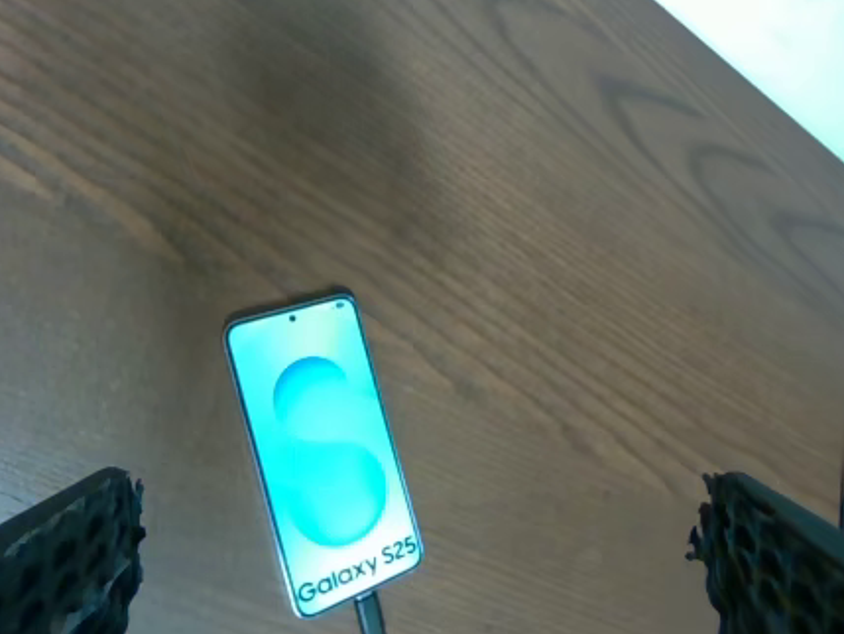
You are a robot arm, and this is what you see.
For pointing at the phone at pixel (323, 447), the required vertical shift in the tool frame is down.
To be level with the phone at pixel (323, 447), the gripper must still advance 17.7 centimeters.
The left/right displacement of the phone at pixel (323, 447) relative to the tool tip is 4.7 centimeters to the left.
